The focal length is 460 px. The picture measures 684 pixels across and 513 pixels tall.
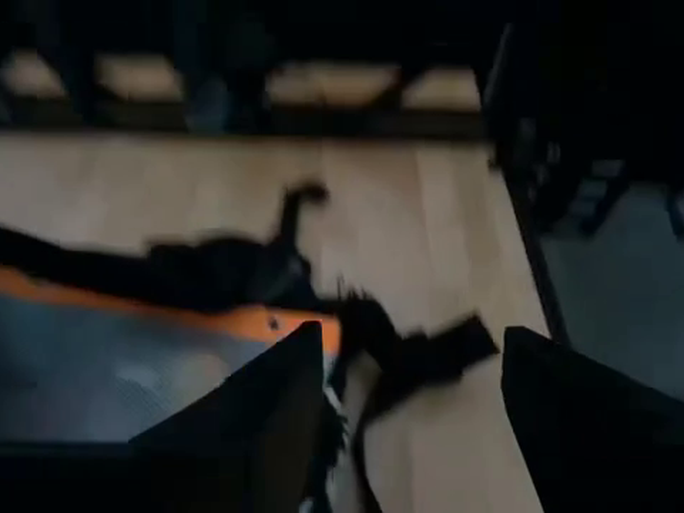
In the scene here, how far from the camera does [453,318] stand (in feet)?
1.631

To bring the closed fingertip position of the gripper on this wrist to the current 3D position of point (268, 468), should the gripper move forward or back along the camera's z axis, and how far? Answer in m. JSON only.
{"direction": "back", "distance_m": 0.046}

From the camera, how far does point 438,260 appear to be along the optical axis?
1.787ft

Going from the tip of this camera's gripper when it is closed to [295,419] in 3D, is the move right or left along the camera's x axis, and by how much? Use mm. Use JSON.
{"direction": "left", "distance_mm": 22}

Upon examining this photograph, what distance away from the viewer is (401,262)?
0.539 m

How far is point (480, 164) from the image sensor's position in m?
0.648

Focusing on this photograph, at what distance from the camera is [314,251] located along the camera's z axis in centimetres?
54.5

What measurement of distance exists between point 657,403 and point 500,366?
0.034m

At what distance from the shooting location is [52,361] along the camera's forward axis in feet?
1.227

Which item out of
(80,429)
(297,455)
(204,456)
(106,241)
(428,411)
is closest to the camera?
(204,456)

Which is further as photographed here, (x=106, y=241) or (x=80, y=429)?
(x=106, y=241)

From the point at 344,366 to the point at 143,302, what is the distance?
0.196 meters

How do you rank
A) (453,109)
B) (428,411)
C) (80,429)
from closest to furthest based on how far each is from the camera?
1. (80,429)
2. (428,411)
3. (453,109)

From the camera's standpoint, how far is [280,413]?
6.7 cm

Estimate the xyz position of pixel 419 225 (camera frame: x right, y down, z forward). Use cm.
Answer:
(9.7, -3.8, 57.5)

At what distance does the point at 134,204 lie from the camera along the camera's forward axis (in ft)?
1.920

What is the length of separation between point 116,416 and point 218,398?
33.5 centimetres

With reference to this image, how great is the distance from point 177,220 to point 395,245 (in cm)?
26.8

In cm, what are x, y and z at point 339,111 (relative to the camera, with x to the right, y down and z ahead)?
(-0.3, -21.2, 67.7)

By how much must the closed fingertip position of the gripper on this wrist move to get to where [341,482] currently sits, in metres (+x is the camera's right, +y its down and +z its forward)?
(-0.015, 0.176, 0.289)

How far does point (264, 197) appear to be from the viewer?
0.597 metres

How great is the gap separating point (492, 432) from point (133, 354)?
0.326 meters

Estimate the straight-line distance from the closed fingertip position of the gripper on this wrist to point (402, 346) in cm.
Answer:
35.6

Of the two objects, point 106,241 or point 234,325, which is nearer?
point 234,325

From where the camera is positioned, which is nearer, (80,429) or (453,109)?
(80,429)

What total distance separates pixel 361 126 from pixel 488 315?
329mm

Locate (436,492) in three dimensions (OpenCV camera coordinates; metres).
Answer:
(0.082, 0.205, 0.393)
